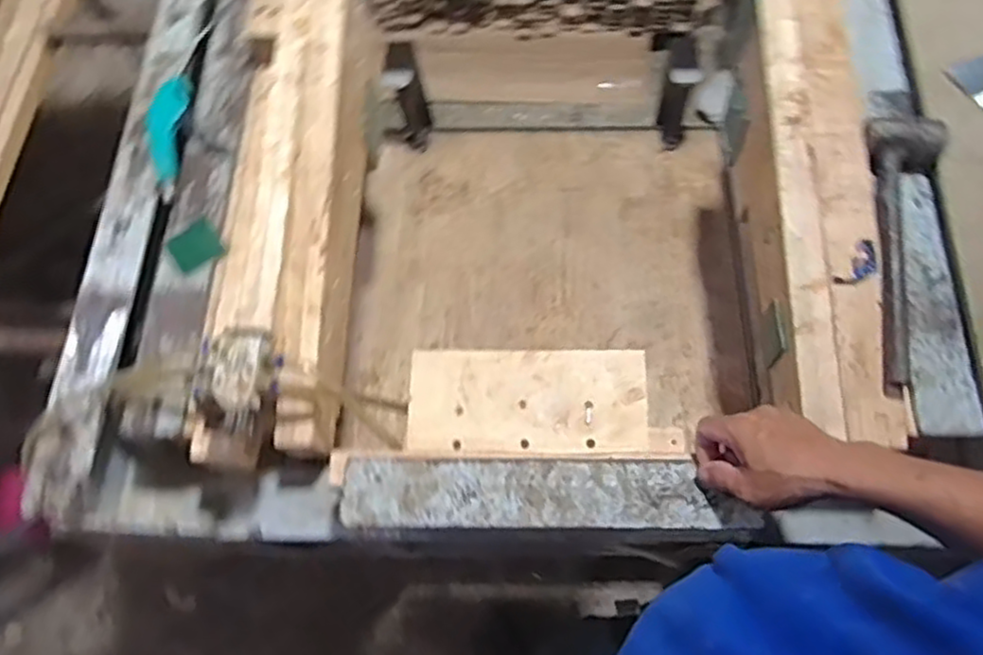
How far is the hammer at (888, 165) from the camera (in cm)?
71.8
